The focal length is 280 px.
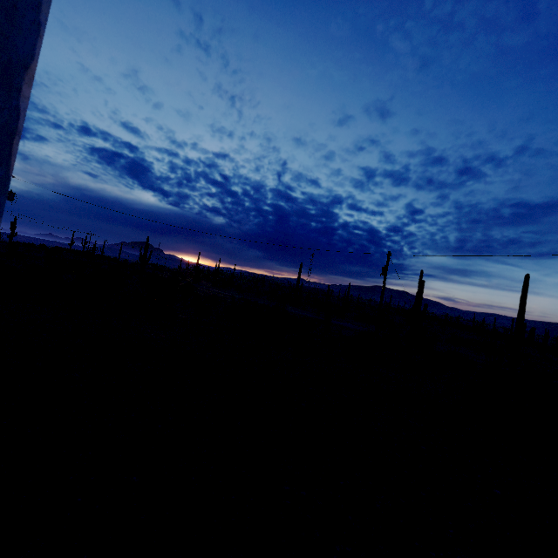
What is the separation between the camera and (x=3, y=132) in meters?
0.55

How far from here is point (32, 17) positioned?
570mm

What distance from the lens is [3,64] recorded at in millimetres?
527

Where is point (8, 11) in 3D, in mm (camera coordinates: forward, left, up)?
(518, 502, 496)

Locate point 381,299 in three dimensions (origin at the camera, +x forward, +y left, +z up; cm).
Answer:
(2345, -861, -172)

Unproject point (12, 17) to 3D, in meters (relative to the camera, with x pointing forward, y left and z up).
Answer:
(0.53, 0.50, 0.49)

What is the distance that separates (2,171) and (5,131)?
79mm

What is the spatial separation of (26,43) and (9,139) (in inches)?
7.8

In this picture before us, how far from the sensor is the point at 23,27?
55 centimetres

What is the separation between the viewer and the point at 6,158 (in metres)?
0.57

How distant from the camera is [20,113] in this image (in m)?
0.58

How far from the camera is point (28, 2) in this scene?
1.82 feet

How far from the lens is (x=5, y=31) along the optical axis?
0.52 m

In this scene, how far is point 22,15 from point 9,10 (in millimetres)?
32

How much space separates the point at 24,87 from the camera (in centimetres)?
58
